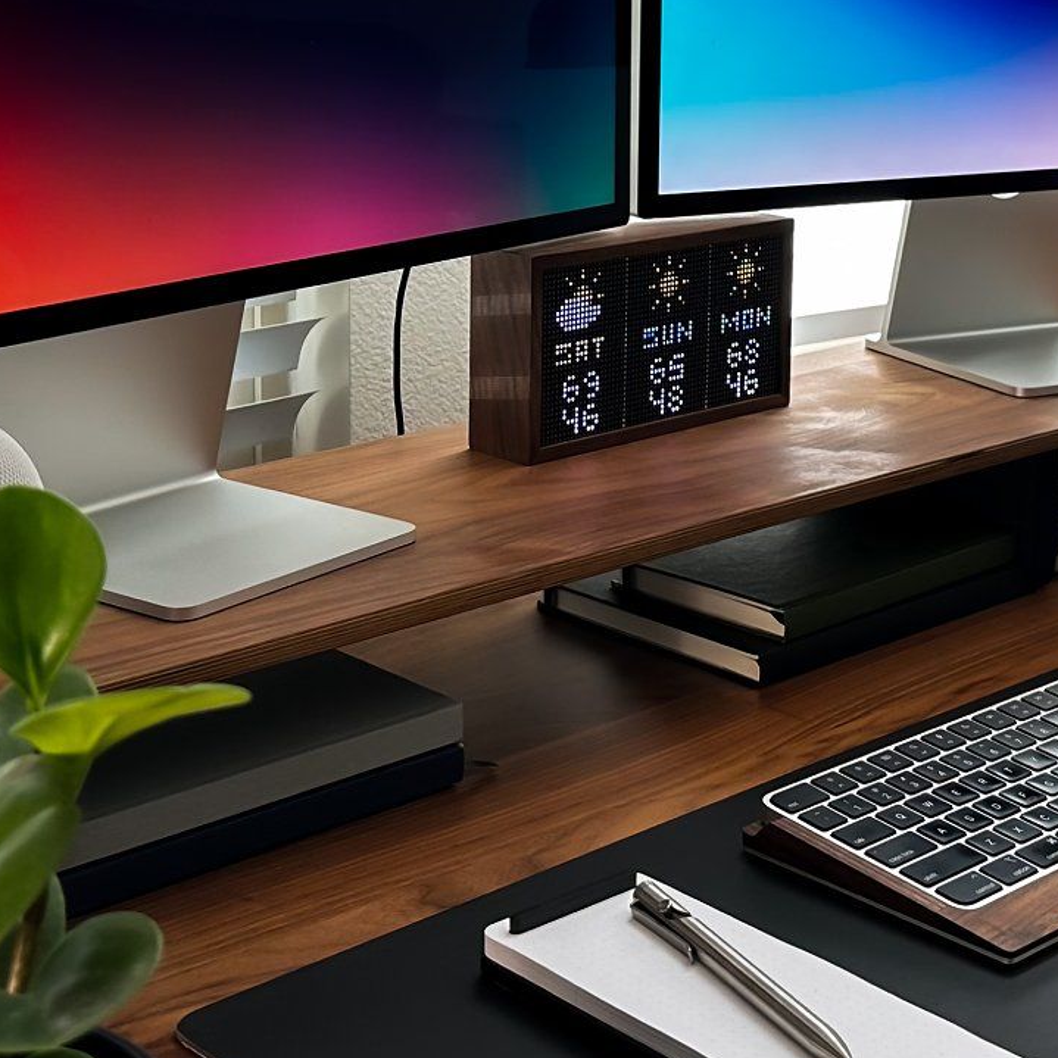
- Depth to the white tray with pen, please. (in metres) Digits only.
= 1.0
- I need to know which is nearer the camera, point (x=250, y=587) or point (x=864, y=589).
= point (x=250, y=587)
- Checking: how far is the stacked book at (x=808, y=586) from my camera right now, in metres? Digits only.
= 1.4
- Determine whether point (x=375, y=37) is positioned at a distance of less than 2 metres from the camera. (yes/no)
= Yes
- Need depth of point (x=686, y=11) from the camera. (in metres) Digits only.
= 1.4
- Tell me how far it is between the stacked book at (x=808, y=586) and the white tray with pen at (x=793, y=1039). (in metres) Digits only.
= 0.4
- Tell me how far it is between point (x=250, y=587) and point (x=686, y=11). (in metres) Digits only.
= 0.4
